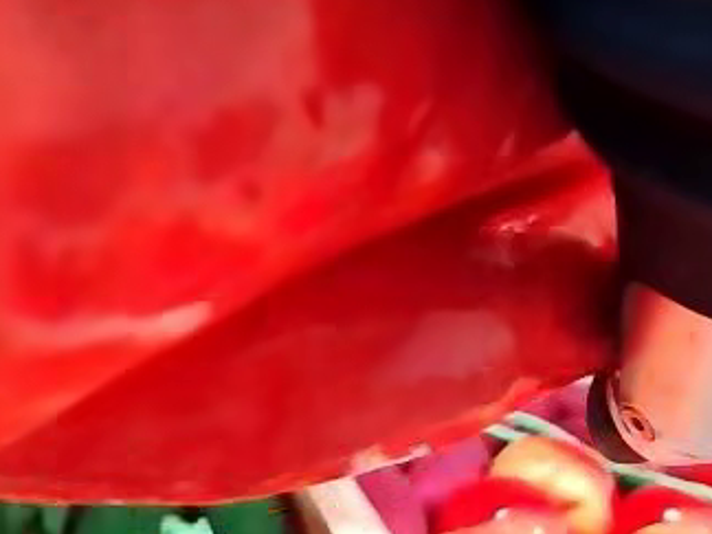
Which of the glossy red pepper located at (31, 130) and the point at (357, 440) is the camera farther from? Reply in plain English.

Comparing how far the glossy red pepper located at (31, 130) and the point at (357, 440) are from the camera, the farther is the point at (357, 440).

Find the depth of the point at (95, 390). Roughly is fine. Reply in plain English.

Looking through the camera, the point at (95, 390) is about 7 centimetres away.

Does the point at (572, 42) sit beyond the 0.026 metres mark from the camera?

yes

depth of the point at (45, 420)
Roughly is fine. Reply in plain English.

The estimated depth of the point at (45, 420) from the camera is 7 centimetres.

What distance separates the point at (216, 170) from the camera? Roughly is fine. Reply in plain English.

The distance from the camera to the point at (216, 170) is 6 centimetres.

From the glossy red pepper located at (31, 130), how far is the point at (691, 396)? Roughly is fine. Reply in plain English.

The vector from the glossy red pepper located at (31, 130) to the point at (691, 396) has a length of 8 centimetres.

